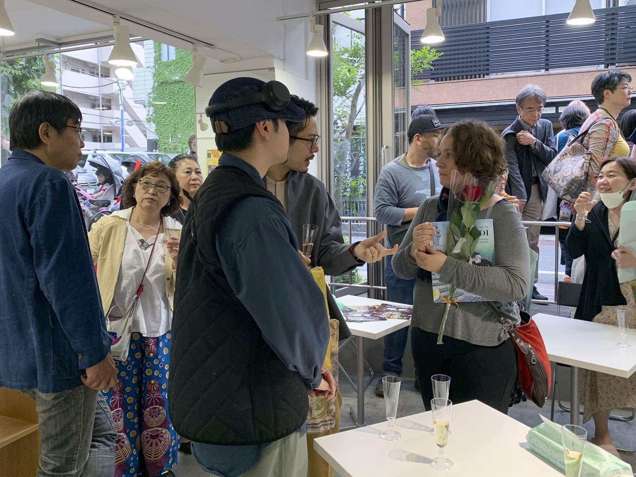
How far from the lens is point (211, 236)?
1287 millimetres

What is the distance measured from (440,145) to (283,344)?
3.91 ft

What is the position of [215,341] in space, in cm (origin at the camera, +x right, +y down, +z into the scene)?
(-24, 24, 130)

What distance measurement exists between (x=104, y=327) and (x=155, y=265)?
0.88 metres

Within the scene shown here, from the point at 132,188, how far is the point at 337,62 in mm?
3242

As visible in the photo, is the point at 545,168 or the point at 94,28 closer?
the point at 545,168

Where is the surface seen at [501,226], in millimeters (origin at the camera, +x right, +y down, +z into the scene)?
(671, -43, 1973)

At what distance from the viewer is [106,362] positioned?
6.20 ft

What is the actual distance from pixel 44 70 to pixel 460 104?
865cm

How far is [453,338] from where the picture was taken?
6.58 feet

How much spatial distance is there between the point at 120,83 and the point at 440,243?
5409mm

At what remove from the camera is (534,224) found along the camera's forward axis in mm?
4493

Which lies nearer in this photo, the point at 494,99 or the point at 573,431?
the point at 573,431

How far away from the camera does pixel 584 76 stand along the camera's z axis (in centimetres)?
1087

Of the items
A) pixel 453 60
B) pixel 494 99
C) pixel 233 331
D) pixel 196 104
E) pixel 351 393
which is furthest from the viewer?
pixel 494 99

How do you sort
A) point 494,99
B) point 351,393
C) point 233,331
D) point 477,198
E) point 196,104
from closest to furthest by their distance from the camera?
1. point 233,331
2. point 477,198
3. point 351,393
4. point 196,104
5. point 494,99

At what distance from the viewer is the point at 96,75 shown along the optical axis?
251 inches

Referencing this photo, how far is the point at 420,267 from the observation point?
2090 mm

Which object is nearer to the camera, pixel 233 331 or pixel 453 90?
pixel 233 331

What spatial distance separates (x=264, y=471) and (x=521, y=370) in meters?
1.10

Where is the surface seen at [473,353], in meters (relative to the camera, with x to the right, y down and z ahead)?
(0.57, 0.42, 1.97)

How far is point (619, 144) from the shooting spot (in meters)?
4.06

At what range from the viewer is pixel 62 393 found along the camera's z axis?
1884 millimetres
